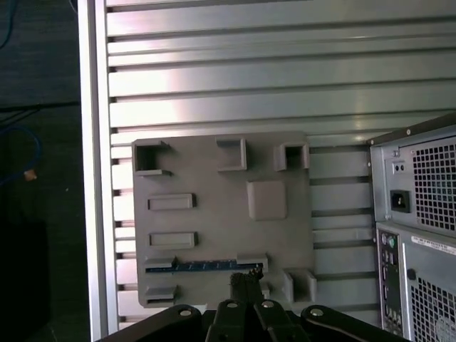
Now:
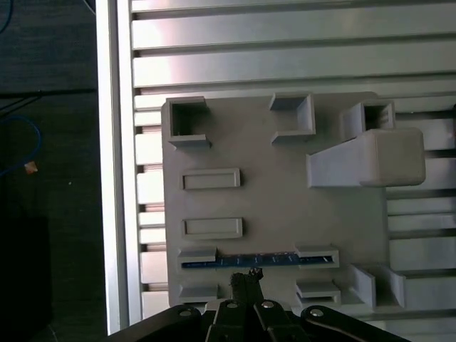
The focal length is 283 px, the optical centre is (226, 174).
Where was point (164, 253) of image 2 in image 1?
[135, 260]
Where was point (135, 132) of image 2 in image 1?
[112, 164]
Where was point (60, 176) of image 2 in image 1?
[58, 183]
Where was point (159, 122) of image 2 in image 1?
[130, 155]
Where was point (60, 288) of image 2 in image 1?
[59, 289]
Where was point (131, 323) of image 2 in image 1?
[110, 318]
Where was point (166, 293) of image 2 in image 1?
[136, 292]
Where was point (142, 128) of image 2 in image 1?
[118, 160]
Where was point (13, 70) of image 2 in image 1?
[13, 83]
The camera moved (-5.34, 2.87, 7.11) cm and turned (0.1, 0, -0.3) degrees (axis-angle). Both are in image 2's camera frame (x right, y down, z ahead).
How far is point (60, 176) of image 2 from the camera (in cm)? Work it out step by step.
Same point in image 1: (58, 183)
Lens distortion: small
Without the rotation = (58, 183) rotated by (-0.1, 0, 0.3) degrees = (58, 183)
Disparity in y = 183 - 176 = 7 px, too small to triangulate
Depth by eye: about 112.5 cm
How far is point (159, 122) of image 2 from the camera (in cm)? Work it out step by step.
Same point in image 1: (130, 155)
Lens distortion: small
Without the rotation = (130, 155) rotated by (-0.1, 0, 0.3) degrees = (130, 155)
Disparity in y = 155 - 122 = 33 px
Pixels from centre = 155 - 174 = -19 px
Depth = (focal length * move down - pixels from centre * move ahead) / disparity = (283 * 2.87 - (-19) * 7.11) / 33 = (812.21 - (-135.09)) / 33 = 947.3 / 33 = 28.7 cm
